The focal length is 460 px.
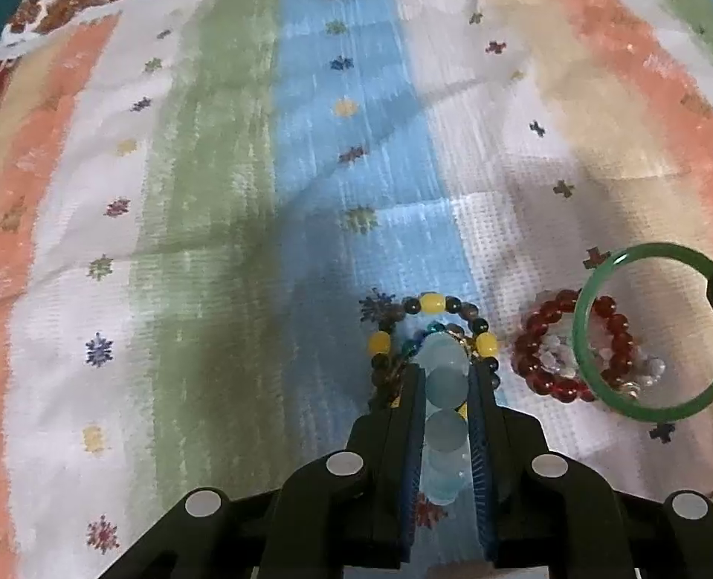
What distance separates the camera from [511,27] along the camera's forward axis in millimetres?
379

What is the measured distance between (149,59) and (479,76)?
0.336m

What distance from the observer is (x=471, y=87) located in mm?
335

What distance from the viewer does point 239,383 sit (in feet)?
0.830

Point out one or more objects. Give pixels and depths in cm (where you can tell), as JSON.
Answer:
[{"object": "red bead bracelet", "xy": [532, 343]}, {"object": "full ring", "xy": [657, 331]}, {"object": "striped cloth", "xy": [624, 164], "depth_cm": 29.4}, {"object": "yellow-and-dark beaded bracelet", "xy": [430, 309]}, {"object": "pale blue bead bracelet", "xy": [443, 417]}]

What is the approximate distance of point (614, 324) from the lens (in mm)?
240

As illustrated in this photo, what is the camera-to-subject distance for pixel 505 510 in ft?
0.222

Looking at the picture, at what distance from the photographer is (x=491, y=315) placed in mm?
256

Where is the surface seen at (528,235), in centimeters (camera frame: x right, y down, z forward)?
(11.0, -3.4, 27.6)

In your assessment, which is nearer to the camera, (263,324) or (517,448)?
(517,448)

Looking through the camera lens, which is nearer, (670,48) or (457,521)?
(457,521)

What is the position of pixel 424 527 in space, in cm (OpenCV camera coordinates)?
(3.0, 12.2, 21.1)

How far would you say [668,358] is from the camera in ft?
0.751

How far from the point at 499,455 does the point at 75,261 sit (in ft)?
1.077

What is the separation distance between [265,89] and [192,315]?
0.671 ft

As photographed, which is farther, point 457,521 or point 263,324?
point 263,324

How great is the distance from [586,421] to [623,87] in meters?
0.308

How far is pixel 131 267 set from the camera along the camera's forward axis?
11.47 inches
